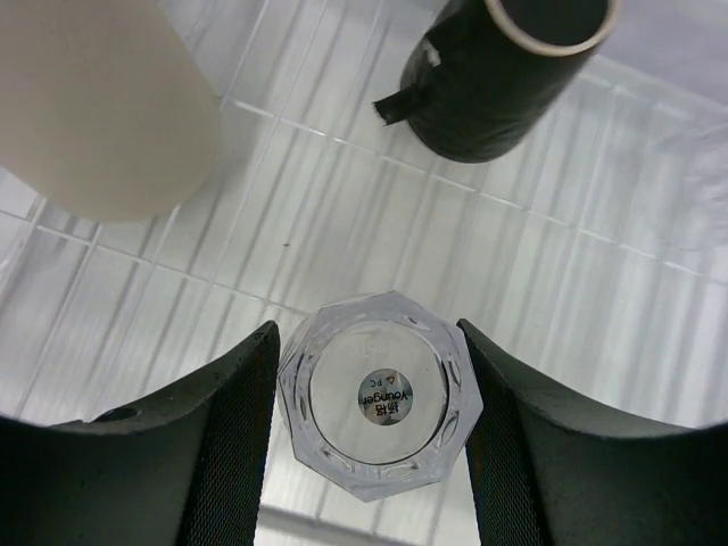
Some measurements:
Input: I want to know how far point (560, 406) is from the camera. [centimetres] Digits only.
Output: 7.8
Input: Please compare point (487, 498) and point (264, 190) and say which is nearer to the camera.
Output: point (487, 498)
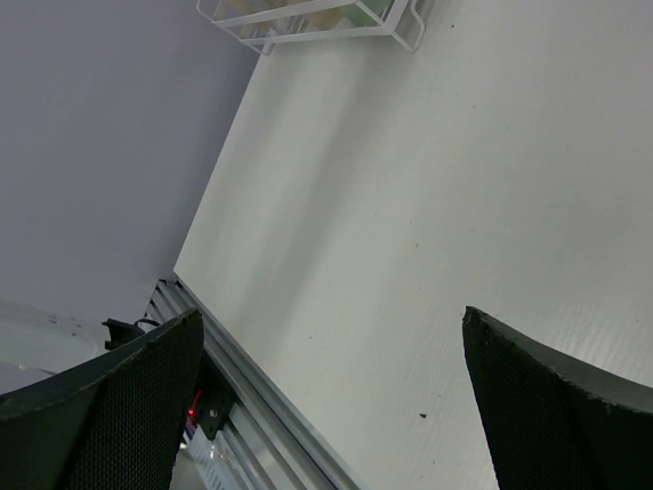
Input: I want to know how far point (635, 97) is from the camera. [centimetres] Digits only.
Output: 29.6
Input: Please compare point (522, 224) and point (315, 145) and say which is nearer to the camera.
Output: point (522, 224)
